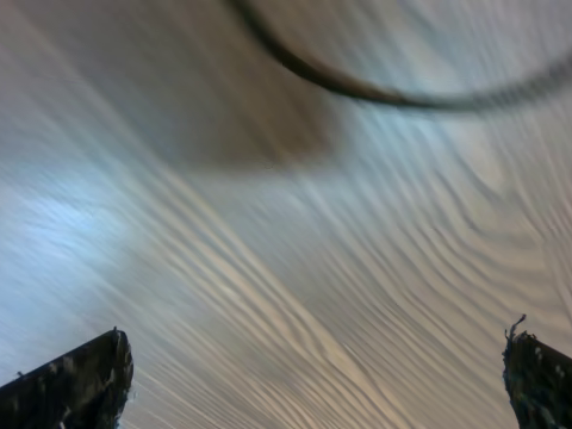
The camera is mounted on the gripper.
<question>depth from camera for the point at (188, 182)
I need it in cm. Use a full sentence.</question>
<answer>In camera coordinates, the point at (188, 182) has a depth of 17.4 centimetres.</answer>
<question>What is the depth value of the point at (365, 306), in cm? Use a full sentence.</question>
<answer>Measured from the camera, the point at (365, 306) is 21.1 centimetres away.</answer>
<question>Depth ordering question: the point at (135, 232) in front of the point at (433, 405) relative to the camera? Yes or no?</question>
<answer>yes</answer>
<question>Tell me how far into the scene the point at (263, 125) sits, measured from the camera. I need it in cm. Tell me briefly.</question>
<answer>The scene depth at the point at (263, 125) is 16.3 centimetres.</answer>
